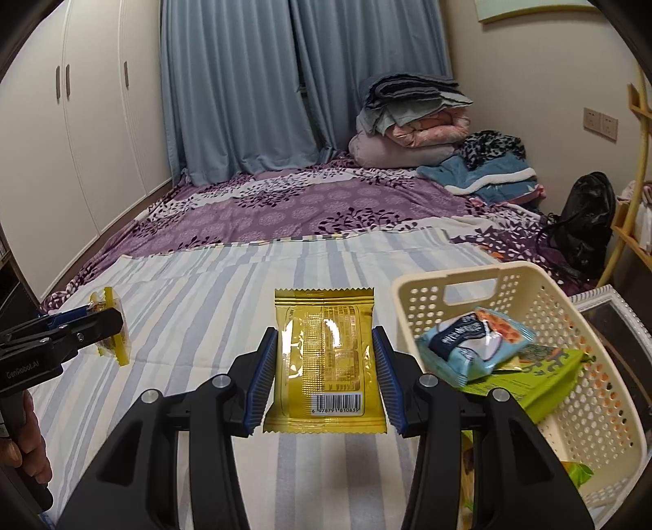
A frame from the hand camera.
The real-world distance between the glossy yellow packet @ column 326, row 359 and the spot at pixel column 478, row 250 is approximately 20 inches.
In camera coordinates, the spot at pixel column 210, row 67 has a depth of 40 inches.
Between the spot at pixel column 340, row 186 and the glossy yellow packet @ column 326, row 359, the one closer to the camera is the glossy yellow packet @ column 326, row 359.
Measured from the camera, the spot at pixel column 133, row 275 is 24 inches away.
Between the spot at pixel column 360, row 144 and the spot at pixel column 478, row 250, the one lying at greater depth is the spot at pixel column 360, row 144.
